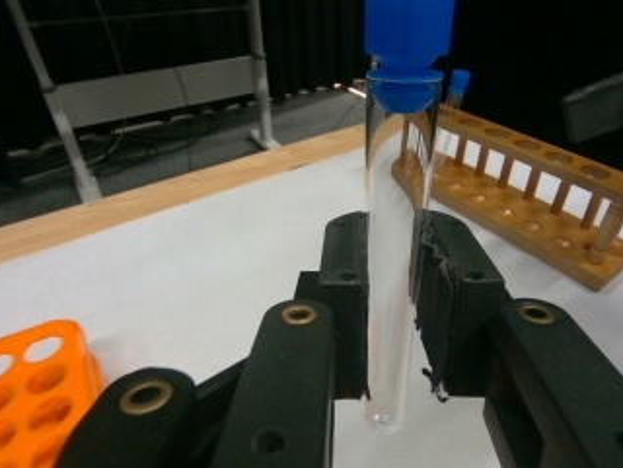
**Distance of point (x=119, y=318) from the lens?**
32.1 cm

**dist point (x=259, y=217) to the blue-capped test tube at pixel (x=398, y=234)?**
34.6 cm

**How far does point (x=174, y=28) sit from point (x=224, y=125)?**
47.7 cm

**Distance, point (x=497, y=328) to point (x=131, y=363)?**
27.3 cm

**The blue-capped test tube at pixel (x=398, y=234) or point (x=596, y=297), which one's closer?**
The blue-capped test tube at pixel (x=398, y=234)

**point (x=497, y=328) or point (x=131, y=363) nearer to camera**
Point (x=497, y=328)

